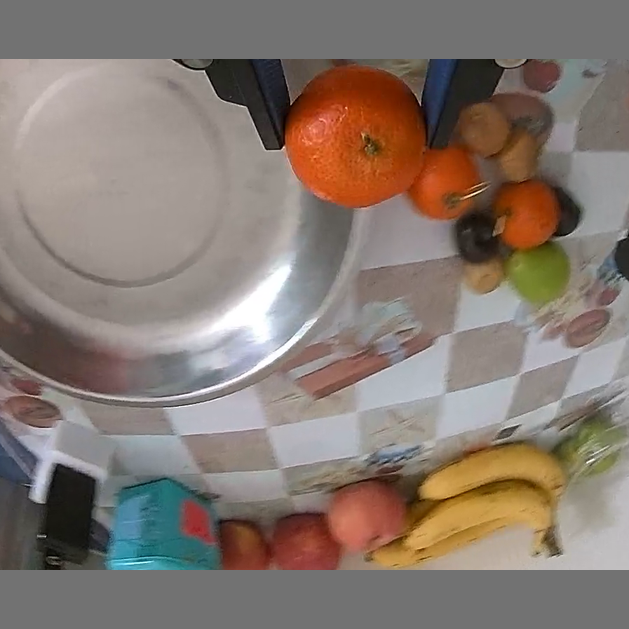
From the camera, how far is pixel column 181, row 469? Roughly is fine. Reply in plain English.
About 0.33 m.
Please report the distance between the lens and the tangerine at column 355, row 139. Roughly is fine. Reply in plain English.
0.10 m.
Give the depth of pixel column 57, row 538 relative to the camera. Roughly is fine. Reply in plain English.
That's 0.22 m.
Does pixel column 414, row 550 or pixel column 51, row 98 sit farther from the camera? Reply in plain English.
Pixel column 414, row 550 is further.
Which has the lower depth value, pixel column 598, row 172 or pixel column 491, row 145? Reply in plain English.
I'd say pixel column 491, row 145.
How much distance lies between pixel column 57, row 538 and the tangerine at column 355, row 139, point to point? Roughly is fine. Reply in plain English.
Straight line: 0.30 m.
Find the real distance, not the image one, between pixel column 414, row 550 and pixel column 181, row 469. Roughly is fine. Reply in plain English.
The distance is about 0.24 m.
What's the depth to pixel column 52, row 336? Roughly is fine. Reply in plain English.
Roughly 0.21 m.
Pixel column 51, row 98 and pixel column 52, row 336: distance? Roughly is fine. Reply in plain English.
approx 0.13 m
